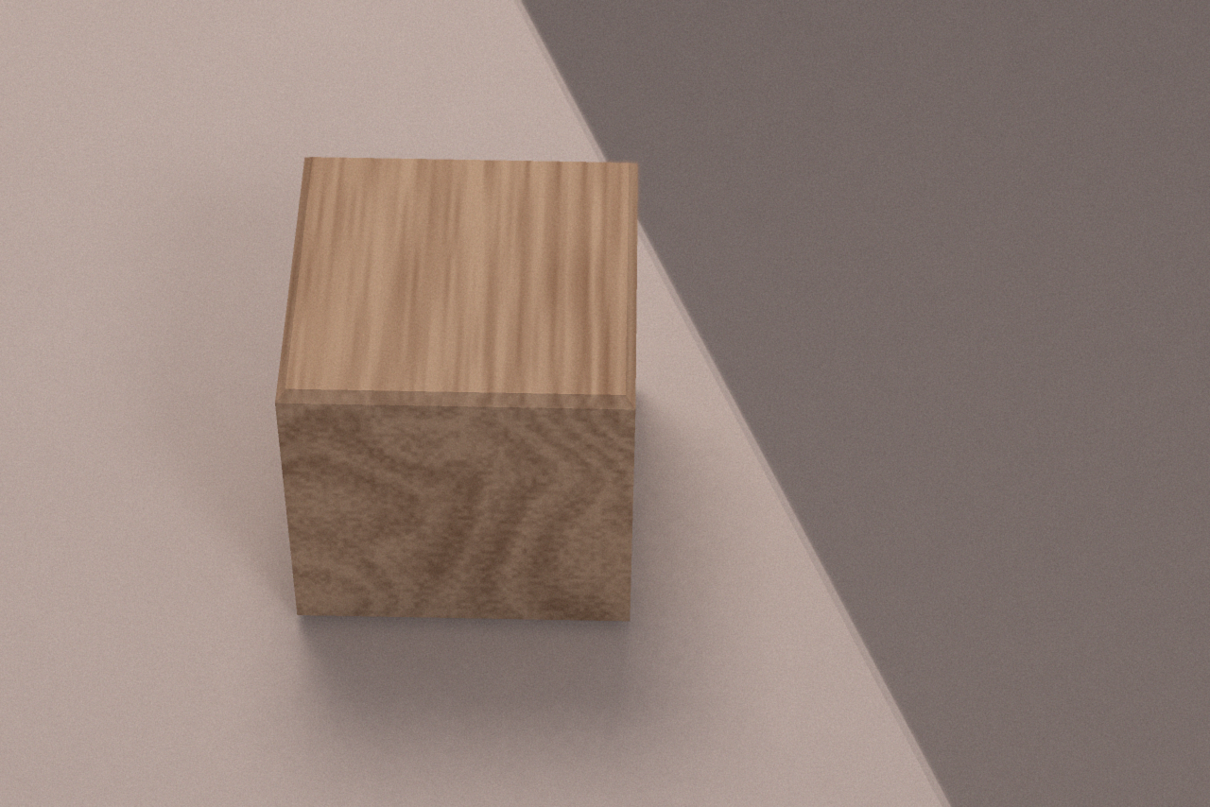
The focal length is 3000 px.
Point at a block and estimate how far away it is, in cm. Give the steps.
Location: (461, 388)
Opposite edges: (451, 617), (459, 159)
Size in pixels = √((459 - 451)² + (617 - 159)²) = 458 px
Physical size ≈ 6.7 cm
Depth = focal length · physical size / size in pixels = 3000 · 6.7 / 458 = 43.9 cm
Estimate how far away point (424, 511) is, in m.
0.421
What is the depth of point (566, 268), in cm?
42.0
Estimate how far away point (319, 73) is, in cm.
52.1
